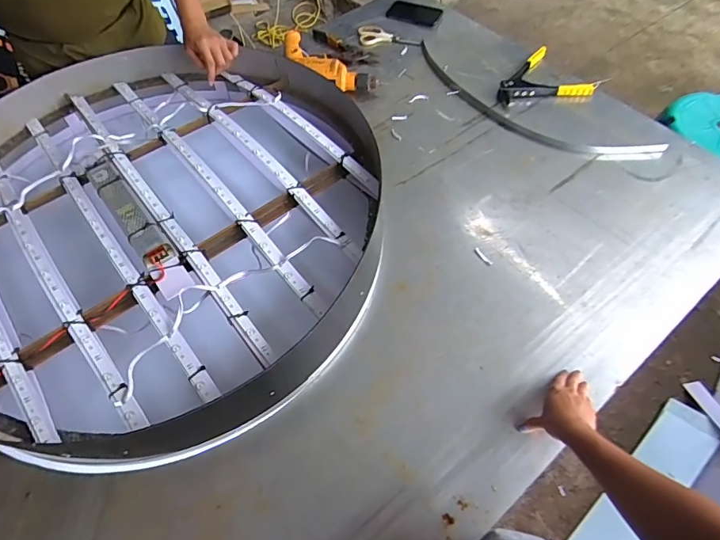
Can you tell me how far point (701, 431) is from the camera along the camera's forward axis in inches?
53.62

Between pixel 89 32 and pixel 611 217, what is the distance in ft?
4.056

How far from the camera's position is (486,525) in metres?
0.653

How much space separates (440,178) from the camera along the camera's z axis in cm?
103.8

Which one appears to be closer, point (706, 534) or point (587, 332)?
point (706, 534)

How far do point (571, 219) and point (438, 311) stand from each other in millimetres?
383

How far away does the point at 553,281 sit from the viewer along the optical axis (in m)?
0.872

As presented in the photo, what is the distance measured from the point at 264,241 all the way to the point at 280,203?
101 millimetres

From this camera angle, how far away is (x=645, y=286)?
0.853 m

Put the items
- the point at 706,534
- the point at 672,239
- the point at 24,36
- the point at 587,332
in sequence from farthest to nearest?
1. the point at 24,36
2. the point at 672,239
3. the point at 587,332
4. the point at 706,534

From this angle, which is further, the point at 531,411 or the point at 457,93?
the point at 457,93

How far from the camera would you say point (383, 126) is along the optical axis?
3.744 feet

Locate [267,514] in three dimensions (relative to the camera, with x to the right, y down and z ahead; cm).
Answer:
(-13.7, 36.4, 67.5)

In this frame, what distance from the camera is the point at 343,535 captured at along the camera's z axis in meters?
0.660

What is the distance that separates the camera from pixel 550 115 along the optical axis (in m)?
1.172

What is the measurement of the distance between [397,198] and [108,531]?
2.528 ft

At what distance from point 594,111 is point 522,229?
18.80 inches

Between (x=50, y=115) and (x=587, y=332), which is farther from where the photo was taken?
(x=50, y=115)

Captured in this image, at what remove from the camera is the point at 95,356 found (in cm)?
70.9

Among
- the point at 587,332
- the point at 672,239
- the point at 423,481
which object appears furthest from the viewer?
the point at 672,239

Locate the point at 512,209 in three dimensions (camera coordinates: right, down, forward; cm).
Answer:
(33.7, -13.4, 98.5)

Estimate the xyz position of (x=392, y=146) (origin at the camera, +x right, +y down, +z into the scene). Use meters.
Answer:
(0.081, -0.304, 1.096)

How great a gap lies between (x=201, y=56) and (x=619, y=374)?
1.064 meters
